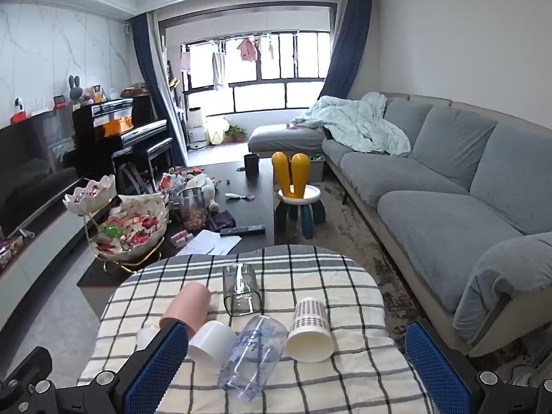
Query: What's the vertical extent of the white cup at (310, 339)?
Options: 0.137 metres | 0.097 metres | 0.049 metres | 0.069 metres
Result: 0.069 metres
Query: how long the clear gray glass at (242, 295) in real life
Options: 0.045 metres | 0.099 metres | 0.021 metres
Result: 0.099 metres
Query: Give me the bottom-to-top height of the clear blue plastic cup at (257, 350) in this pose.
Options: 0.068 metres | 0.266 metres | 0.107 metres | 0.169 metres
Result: 0.068 metres
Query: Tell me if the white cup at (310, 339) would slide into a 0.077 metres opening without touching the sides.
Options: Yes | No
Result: Yes
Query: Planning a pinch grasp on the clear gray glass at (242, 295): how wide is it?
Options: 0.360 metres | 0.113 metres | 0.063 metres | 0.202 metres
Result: 0.063 metres
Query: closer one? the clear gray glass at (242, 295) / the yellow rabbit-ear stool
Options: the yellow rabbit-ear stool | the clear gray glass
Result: the clear gray glass
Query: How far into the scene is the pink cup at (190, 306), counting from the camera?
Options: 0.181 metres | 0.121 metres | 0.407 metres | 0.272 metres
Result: 0.407 metres
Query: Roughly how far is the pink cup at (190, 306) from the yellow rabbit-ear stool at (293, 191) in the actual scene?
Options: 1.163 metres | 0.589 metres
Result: 1.163 metres
